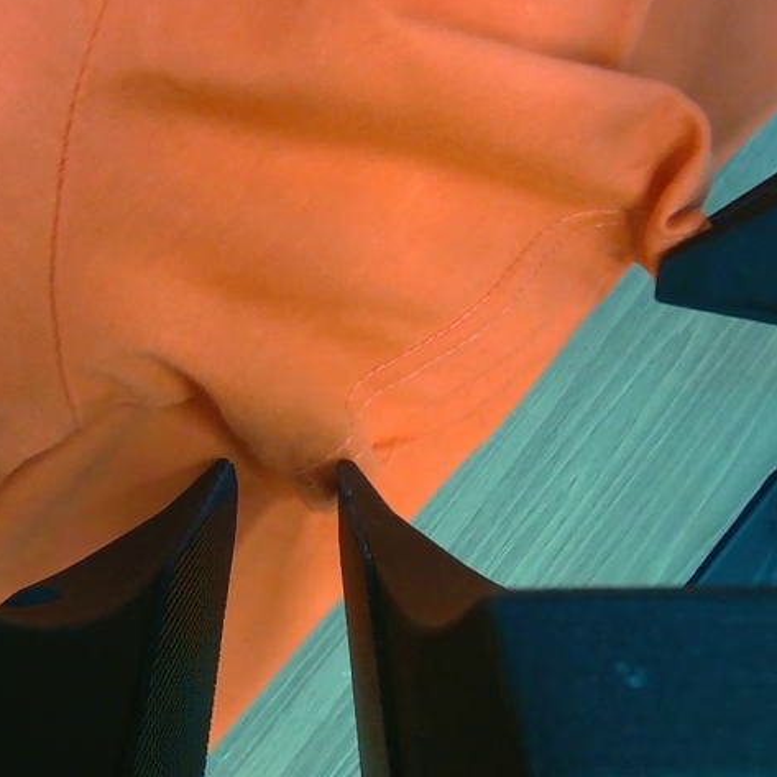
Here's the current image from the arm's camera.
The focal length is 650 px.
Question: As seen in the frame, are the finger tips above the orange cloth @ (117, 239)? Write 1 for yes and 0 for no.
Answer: 0

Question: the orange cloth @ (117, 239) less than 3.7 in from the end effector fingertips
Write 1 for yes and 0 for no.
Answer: 1

